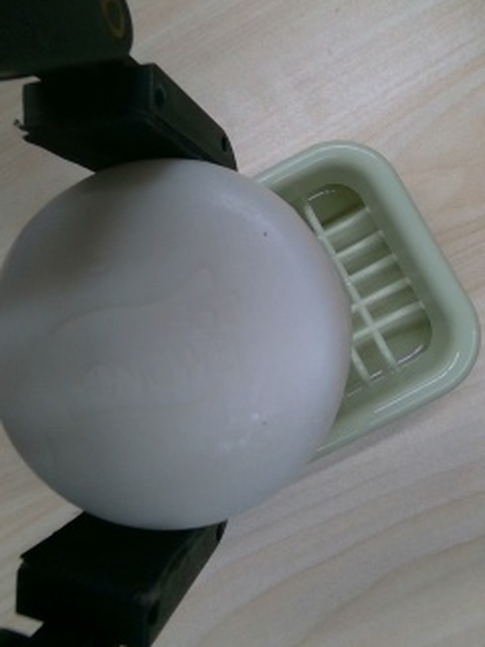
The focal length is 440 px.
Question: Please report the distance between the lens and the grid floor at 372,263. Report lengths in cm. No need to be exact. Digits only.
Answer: 15

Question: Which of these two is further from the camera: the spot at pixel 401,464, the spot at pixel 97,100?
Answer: spot at pixel 401,464

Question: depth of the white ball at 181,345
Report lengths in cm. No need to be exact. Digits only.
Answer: 7

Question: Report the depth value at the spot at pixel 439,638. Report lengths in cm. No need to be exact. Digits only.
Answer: 16

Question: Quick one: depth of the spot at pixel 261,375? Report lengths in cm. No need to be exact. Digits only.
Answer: 7

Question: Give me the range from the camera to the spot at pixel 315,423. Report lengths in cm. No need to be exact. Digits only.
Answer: 7

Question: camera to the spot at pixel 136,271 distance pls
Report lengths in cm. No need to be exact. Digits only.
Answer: 7

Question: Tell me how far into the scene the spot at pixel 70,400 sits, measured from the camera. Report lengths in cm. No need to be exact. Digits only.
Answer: 7

